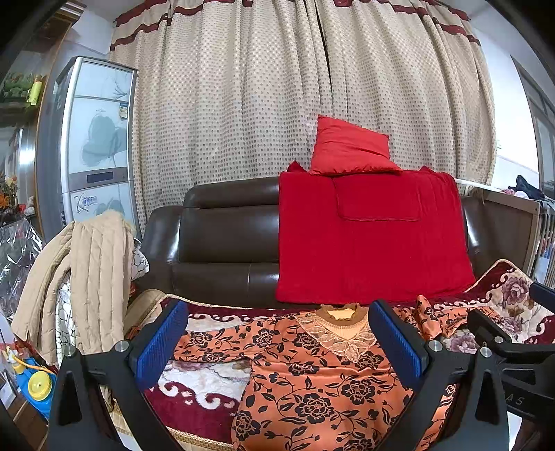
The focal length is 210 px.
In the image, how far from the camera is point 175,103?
3.093 ft

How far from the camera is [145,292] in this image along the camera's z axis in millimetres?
700

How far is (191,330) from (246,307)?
0.758 ft

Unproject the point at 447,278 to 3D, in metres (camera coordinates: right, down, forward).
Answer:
(0.715, 0.168, 0.666)

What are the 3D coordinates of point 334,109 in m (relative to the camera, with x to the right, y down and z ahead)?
(0.319, -0.708, 0.985)

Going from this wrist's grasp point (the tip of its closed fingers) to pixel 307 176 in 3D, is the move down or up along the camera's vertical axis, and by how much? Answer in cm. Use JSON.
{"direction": "up", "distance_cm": 30.7}

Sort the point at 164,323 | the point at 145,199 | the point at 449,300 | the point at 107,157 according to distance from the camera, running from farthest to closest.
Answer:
the point at 145,199
the point at 107,157
the point at 449,300
the point at 164,323

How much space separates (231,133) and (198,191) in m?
0.355

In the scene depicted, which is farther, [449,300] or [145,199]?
[145,199]

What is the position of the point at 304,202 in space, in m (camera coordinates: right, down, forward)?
(0.116, -0.146, 0.862)

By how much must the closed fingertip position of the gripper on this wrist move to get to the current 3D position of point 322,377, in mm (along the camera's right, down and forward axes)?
(102, 275, 263)

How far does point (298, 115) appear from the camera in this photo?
0.962m

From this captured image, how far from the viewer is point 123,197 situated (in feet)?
3.196

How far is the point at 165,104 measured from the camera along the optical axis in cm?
93.6

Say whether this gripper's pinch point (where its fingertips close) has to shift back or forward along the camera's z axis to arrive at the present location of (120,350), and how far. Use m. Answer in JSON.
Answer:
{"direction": "back", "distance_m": 0.070}

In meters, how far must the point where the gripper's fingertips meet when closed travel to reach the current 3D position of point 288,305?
0.646

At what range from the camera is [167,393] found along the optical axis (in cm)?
34.2

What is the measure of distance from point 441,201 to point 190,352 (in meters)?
1.150

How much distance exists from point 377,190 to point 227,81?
0.968 metres

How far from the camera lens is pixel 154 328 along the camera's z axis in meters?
0.081

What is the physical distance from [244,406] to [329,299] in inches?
19.17

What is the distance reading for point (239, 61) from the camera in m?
0.857

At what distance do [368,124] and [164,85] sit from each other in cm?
123.0

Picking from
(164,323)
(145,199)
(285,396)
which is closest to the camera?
(164,323)

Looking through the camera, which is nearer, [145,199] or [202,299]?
[202,299]

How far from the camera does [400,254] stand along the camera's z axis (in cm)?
74.0
